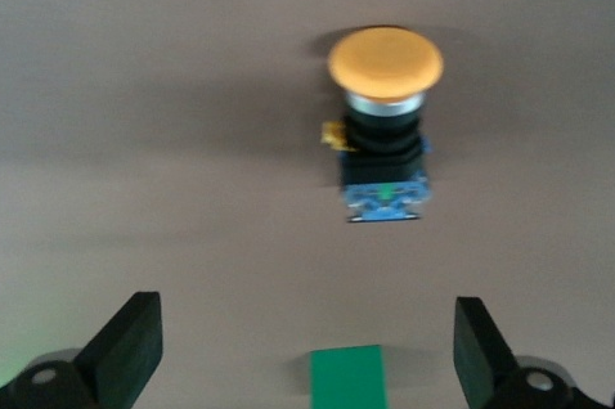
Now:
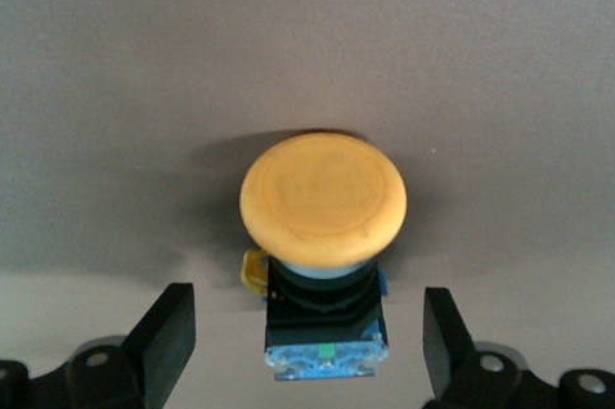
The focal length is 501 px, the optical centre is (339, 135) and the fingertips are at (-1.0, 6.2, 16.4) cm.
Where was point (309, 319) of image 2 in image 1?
[373, 159]
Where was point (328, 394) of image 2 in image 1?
[386, 241]
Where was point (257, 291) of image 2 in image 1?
[339, 147]
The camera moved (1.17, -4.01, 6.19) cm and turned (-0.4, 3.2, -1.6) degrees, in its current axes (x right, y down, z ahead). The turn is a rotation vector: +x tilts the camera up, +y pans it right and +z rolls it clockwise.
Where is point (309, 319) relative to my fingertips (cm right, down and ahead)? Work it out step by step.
Same point in image 1: (373, 159)
Lens distortion: small
Without the rotation = (373, 159) rotated by (0.4, -3.2, 1.6) degrees = (344, 156)
Disparity in y = 156 - 319 = -163 px
Pixels from centre = 156 - 135 = 21 px
Depth = (focal length * move down - pixels from centre * move ahead) / disparity = (501 * (-4.01) - 21 * 6.19) / (-163) = (-2009.01 - 129.99) / (-163) = -2139 / (-163) = 13.1 cm
Right of the camera = (x - centre x) * depth / focal length = (309 - 339) * 13.1 / 501 = -0.8 cm
Down from the camera = (y - centre y) * depth / focal length = (319 - 135) * 13.1 / 501 = 4.8 cm
Offset = (right, down, depth) - fingertips = (-0.8, 4.8, 13.1) - (-1.0, 6.2, 16.4) = (0.2, -1.4, -3.3) cm
Would closing now pinch that exact spot? maybe
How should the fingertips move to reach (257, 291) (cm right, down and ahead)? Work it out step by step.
Same point in image 1: (339, 147)
Lens distortion: small
Without the rotation = (339, 147) rotated by (0.4, -3.2, 1.6) degrees = (311, 143)
Disparity in y = 143 - 291 = -148 px
Pixels from centre = 143 - 135 = 8 px
Depth = (focal length * move down - pixels from centre * move ahead) / disparity = (501 * (-4.01) - 8 * 6.19) / (-148) = (-2009.01 - 49.52) / (-148) = -2058.53 / (-148) = 13.9 cm
Right of the camera = (x - centre x) * depth / focal length = (257 - 339) * 13.9 / 501 = -2.3 cm
Down from the camera = (y - centre y) * depth / focal length = (291 - 135) * 13.9 / 501 = 4.3 cm
Offset = (right, down, depth) - fingertips = (-2.3, 4.3, 13.9) - (-1.0, 6.2, 16.4) = (-1.3, -1.9, -2.5) cm
Would closing now pinch that exact spot? no
